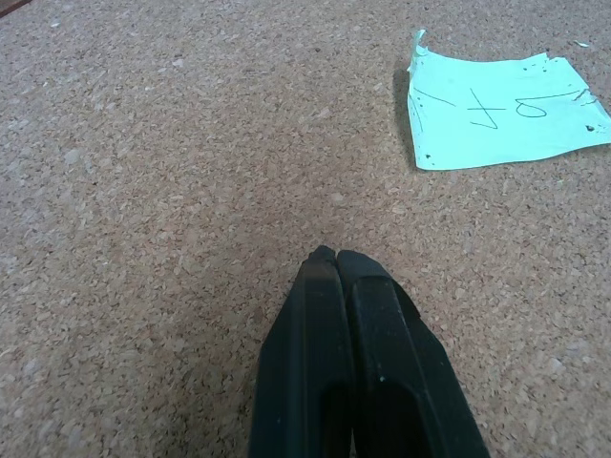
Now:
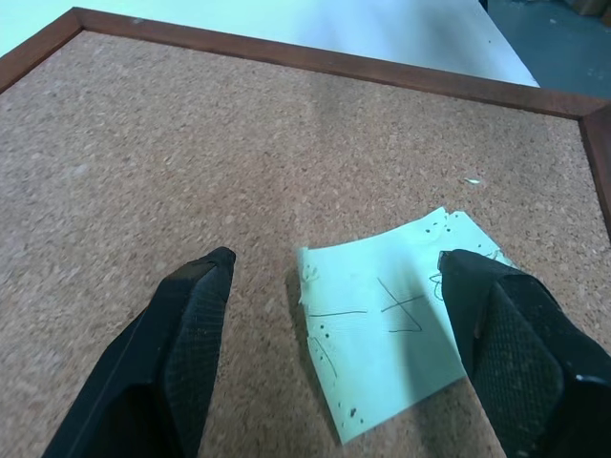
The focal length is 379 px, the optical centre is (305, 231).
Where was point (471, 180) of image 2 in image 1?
[580, 43]
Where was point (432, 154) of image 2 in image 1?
[550, 18]
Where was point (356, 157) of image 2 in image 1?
[476, 8]
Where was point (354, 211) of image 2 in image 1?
[463, 44]
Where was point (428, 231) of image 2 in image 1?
[525, 69]
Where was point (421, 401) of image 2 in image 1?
[483, 168]
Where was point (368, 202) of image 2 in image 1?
[476, 41]
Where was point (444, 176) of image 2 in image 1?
[555, 36]
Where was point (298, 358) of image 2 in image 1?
[393, 120]
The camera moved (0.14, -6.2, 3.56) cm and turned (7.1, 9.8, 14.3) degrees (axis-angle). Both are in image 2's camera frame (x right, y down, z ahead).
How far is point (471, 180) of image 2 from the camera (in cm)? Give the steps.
Match in image 1: (580, 43)
Lens distortion: small
Corrected for the turn = (580, 43) rotated by (-7.1, -9.8, -14.3) degrees = (440, 66)
Shift in y = 66 - 180 = -114 px
Pixels from centre = 66 - 231 = -165 px
Depth = (focal length * move down - pixels from centre * move ahead) / shift = (379 * (-6.2) - (-165) * 3.56) / (-114) = (-2349.8 - (-587.4)) / (-114) = -1762.4 / (-114) = 15.5 cm
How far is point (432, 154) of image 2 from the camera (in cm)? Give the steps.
Match in image 1: (550, 18)
Lens distortion: small
Corrected for the turn = (550, 18) rotated by (-7.1, -9.8, -14.3) degrees = (410, 50)
Shift in y = 50 - 154 = -104 px
Pixels from centre = 50 - 231 = -181 px
Depth = (focal length * move down - pixels from centre * move ahead) / shift = (379 * (-6.2) - (-181) * 3.56) / (-104) = (-2349.8 - (-644.36)) / (-104) = -1705.44 / (-104) = 16.4 cm
